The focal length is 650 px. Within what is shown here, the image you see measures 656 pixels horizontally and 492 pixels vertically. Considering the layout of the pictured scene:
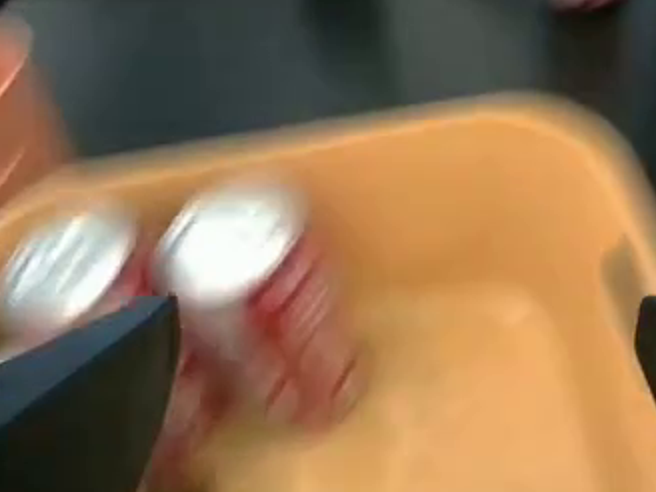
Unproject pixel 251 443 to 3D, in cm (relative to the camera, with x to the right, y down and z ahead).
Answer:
(-3.9, 9.9, 33.2)

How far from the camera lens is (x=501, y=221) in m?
0.308

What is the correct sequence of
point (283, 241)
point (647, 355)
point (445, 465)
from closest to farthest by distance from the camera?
point (647, 355)
point (283, 241)
point (445, 465)

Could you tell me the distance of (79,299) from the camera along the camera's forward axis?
250 mm

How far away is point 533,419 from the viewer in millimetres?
309

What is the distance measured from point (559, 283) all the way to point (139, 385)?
0.828 feet

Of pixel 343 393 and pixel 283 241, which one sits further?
pixel 343 393

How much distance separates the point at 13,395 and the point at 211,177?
0.229 metres

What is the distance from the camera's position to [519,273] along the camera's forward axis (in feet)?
1.070

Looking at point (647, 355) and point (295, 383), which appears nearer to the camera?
point (647, 355)

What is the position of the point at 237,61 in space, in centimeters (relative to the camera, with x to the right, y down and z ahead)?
(-7.7, -15.8, 54.8)

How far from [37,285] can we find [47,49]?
0.447 m

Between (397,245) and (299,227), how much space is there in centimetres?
8.6

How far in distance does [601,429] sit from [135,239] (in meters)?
0.216

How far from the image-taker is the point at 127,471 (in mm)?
91

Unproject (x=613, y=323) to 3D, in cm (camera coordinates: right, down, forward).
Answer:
(11.3, 3.0, 25.4)

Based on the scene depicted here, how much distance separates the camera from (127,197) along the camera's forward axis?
11.86 inches

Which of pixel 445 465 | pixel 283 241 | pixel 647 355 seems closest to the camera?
pixel 647 355

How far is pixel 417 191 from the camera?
0.300 meters

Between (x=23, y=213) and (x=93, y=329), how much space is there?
235 mm

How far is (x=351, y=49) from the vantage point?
52.5 centimetres

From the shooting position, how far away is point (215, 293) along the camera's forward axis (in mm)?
242

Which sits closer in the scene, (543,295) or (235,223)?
(235,223)
